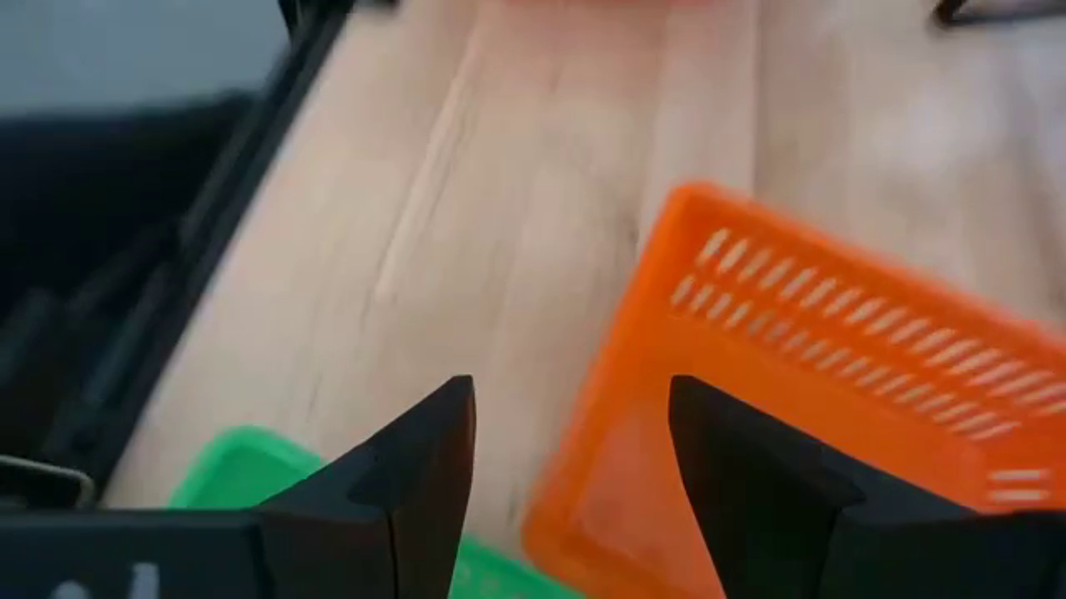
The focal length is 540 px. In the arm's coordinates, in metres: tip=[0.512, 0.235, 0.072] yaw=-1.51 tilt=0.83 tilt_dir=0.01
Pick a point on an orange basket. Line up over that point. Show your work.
Orange basket: pixel (863, 355)
Going straight down, the gripper lands at: (549, 465)
Gap right in the image ≈ 0.106 m
Gap up in the image ≈ 0.035 m
Image right, in the arm's axes = (cos(yaw), sin(yaw)) = (cos(-1.51), sin(-1.51)) = (0.061, -0.998)
Image up, in the arm's axes = (-sin(yaw), cos(yaw)) = (0.998, 0.061)
Move = gap right * image right + gap up * image up = 0.106 * (0.061, -0.998) + 0.035 * (0.998, 0.061) = (0.041, -0.104) m
Goal = tip + move = (0.512, 0.235) + (0.041, -0.104) = (0.553, 0.131) m
Distance to move = sqrt(0.041^2 + (-0.104)^2) = 0.112 m
Lined up to begin with (within 0.02 m)? 0.112 >= 0.02, so no
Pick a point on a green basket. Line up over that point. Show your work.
Green basket: pixel (254, 463)
Going straight down, the gripper lands at: (549, 465)
Gap right in the image ≈ -0.081 m
Gap up in the image ≈ -0.007 m
Image right, in the arm's axes = (cos(yaw), sin(yaw)) = (cos(-1.51), sin(-1.51)) = (0.061, -0.998)
Image up, in the arm's axes = (-sin(yaw), cos(yaw)) = (0.998, 0.061)
Move = gap right * image right + gap up * image up = -0.081 * (0.061, -0.998) + (-0.007) * (0.998, 0.061) = (-0.012, 0.080) m
Goal = tip + move = (0.512, 0.235) + (-0.012, 0.080) = (0.500, 0.315) m
Distance to move = sqrt((-0.012)^2 + 0.080^2) = 0.081 m
Lined up to begin with (within 0.02 m)? 0.081 >= 0.02, so no
